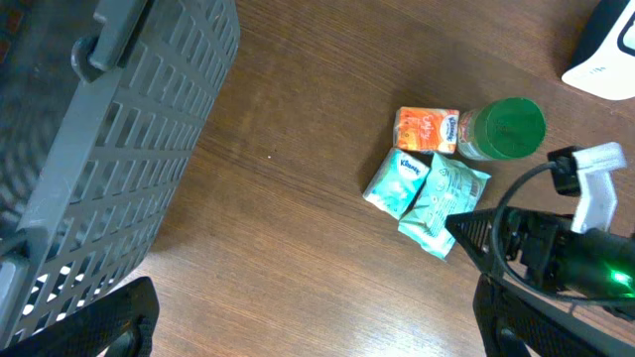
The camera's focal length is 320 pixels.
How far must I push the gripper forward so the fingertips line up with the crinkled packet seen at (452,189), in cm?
26.6 cm

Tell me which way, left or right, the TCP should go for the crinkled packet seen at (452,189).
right

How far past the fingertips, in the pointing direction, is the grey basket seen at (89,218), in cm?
10.6 cm

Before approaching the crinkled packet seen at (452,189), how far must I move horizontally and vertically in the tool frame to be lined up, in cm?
right 15.9 cm, then down 10.7 cm

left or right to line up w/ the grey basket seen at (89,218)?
left

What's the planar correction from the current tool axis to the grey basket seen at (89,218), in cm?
left 15.0 cm, then down 4.3 cm

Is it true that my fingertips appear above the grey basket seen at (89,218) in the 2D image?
no

